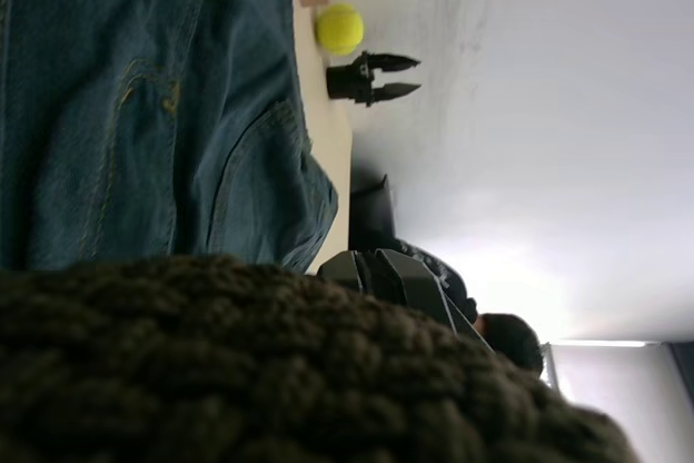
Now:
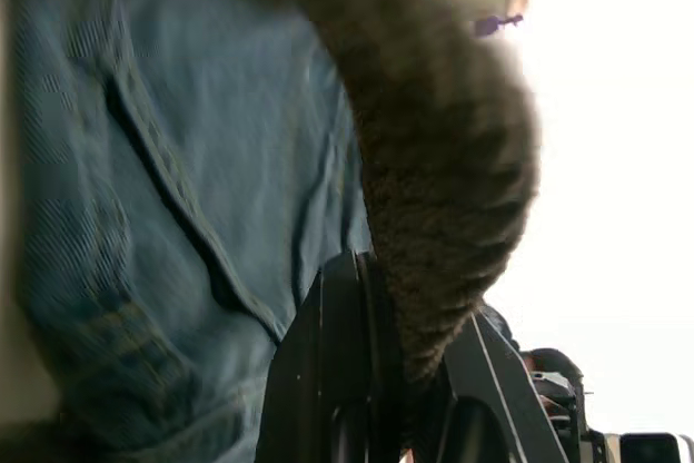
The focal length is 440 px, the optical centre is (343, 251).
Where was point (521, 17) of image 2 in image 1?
out of view
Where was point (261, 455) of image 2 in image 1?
on the gripper
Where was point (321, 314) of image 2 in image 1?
on the gripper
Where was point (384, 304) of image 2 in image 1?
on the gripper
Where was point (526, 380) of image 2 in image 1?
on the gripper
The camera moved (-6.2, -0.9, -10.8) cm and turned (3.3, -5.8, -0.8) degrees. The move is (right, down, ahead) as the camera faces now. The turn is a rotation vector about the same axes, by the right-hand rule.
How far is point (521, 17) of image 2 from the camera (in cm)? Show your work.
Same point in image 1: out of view, so can't triangulate
Estimated depth ≈ 77.4 cm
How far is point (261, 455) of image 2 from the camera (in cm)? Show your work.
Same point in image 1: it moves with the camera, so can't triangulate
Estimated depth ≈ 5.6 cm
